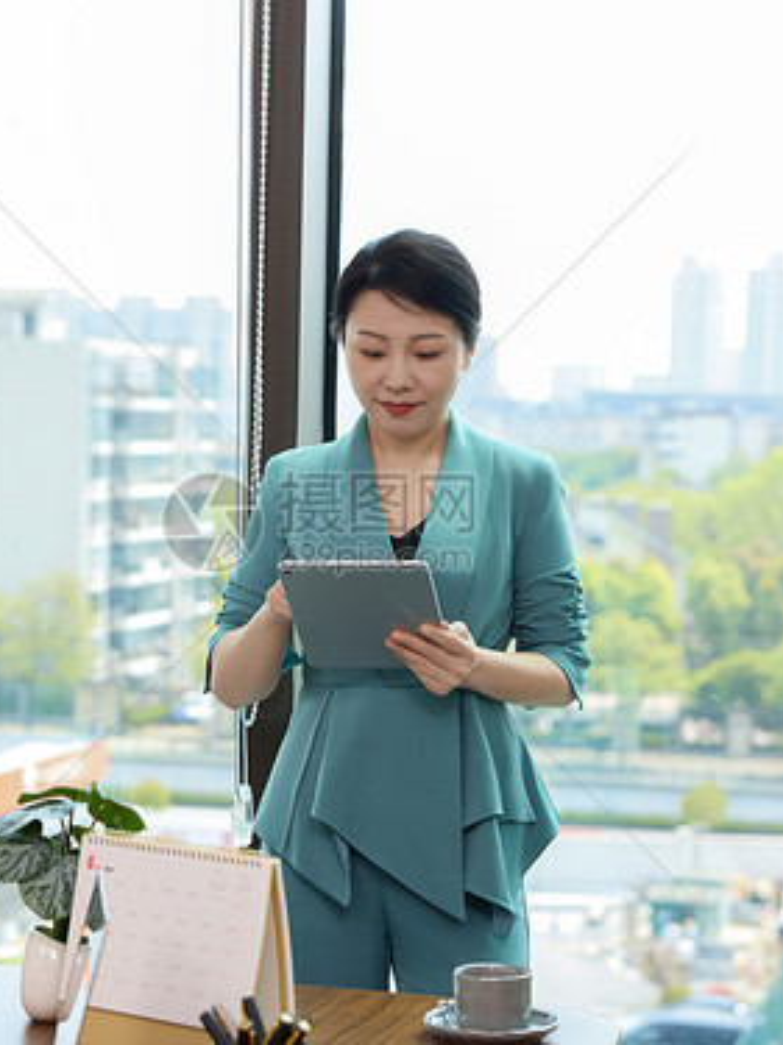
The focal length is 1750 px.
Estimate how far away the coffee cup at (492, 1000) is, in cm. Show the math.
Opposite edges: (452, 997), (532, 996)
True size ≈ 8.0 cm
Size in pixels = sqrt((532 - 452)^2 + (997 - 996)^2) = 80 px
Distance = focal length * true size / size in pixels = 1750 * 8.0 / 80 = 175.0 cm
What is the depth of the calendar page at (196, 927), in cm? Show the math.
Opposite edges: (74, 920), (288, 921)
True size ≈ 20.8 cm
Size in pixels = sqrt((288 - 74)^2 + (921 - 920)^2) = 214 px
Distance = focal length * true size / size in pixels = 1750 * 20.8 / 214 = 170.1 cm
